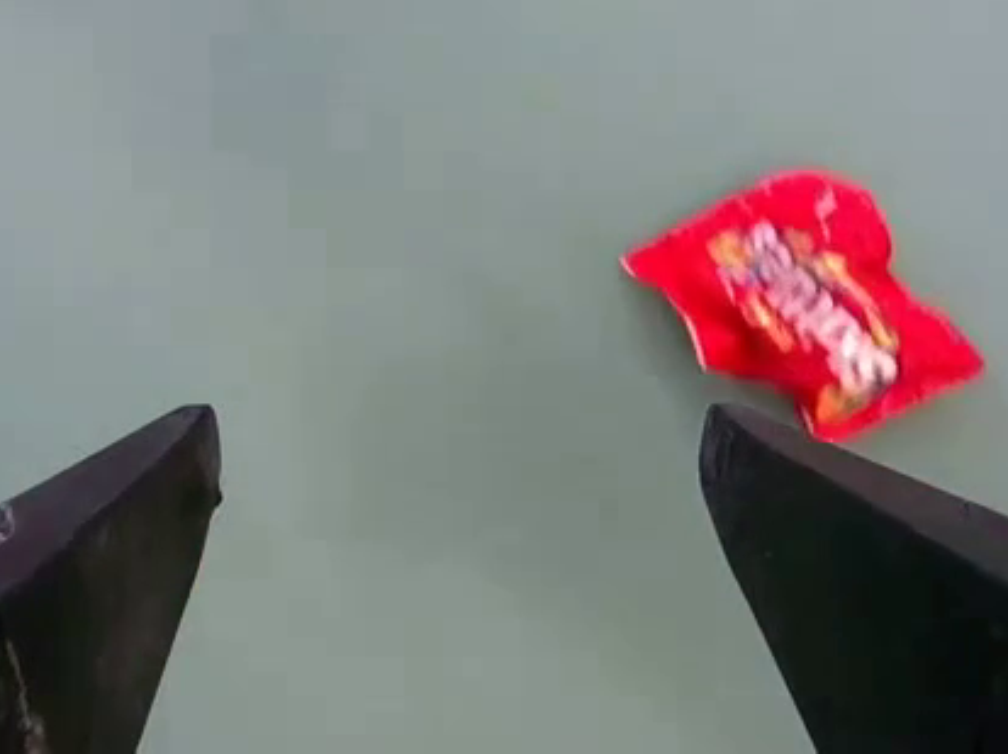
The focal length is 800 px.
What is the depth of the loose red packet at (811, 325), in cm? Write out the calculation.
True size ≈ 7.7 cm
Opposite edges: (726, 200), (879, 425)
Apparent size = √((879 − 726)² + (425 − 200)²) = 272 px
Depth = focal length × true size ÷ apparent size = 800 × 7.7 ÷ 272 = 22.6 cm
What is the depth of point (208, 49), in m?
0.28
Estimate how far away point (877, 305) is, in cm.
22.1
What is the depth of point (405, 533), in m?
0.25
